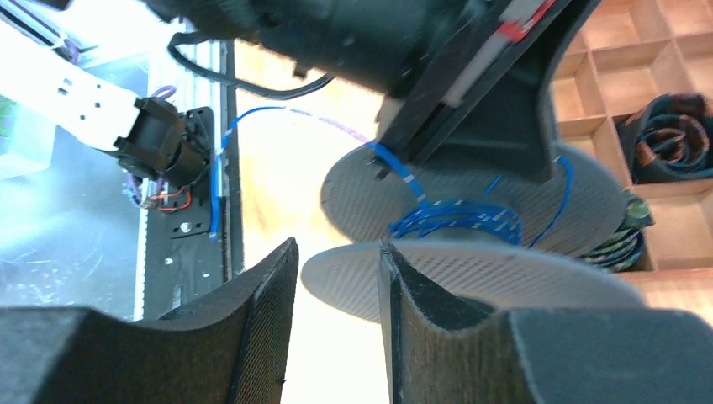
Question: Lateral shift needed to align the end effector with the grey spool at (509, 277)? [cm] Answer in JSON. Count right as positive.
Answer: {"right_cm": 7.5}

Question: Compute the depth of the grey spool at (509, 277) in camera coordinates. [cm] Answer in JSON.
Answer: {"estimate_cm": 16.0}

